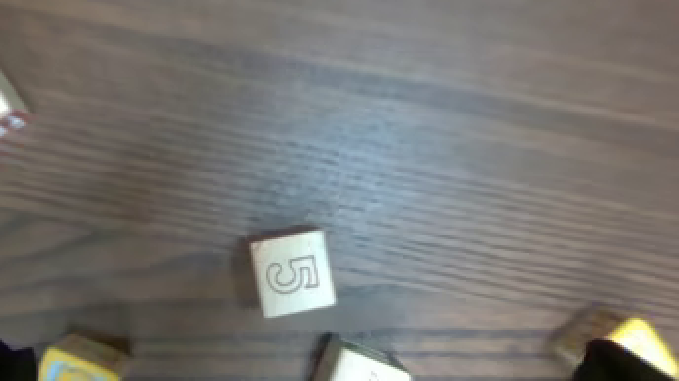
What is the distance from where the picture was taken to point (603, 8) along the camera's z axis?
311 mm

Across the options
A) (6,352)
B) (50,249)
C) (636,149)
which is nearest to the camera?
(6,352)

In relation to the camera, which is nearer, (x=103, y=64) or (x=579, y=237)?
(x=103, y=64)

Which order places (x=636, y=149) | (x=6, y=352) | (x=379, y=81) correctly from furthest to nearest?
1. (x=636, y=149)
2. (x=379, y=81)
3. (x=6, y=352)

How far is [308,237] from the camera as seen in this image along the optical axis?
0.838ft

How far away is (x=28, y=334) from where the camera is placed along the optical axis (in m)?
0.27

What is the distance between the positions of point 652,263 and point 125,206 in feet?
0.79

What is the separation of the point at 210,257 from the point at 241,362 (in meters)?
0.05

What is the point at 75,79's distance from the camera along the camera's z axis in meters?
0.27

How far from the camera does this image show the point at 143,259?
273 millimetres

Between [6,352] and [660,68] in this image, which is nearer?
[6,352]

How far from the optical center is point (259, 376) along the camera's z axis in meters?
0.28

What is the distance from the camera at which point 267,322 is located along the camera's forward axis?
0.28 meters

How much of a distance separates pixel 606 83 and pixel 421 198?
105 millimetres

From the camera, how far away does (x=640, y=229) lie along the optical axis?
31.2 centimetres

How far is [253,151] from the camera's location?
11.09 inches

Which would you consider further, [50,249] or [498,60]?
[498,60]

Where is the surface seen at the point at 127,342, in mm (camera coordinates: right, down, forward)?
(-91, 65, 272)

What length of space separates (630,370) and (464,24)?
237 mm

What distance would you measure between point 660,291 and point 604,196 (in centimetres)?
5.1

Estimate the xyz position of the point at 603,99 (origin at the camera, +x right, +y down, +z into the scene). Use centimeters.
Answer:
(12.2, -4.3, 31.0)

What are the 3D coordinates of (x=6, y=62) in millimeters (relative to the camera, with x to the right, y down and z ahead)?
(-145, -56, 263)

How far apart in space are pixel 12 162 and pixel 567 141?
0.25m
